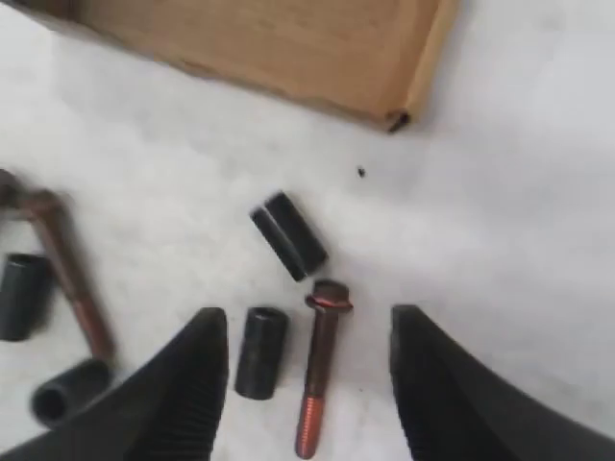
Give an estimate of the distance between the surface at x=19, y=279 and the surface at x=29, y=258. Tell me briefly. Looks like 1.0cm.
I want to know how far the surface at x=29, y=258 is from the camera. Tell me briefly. Roughly 20.9cm from the viewpoint.
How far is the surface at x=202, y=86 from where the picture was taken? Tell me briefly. Somewhere near 20.5cm.
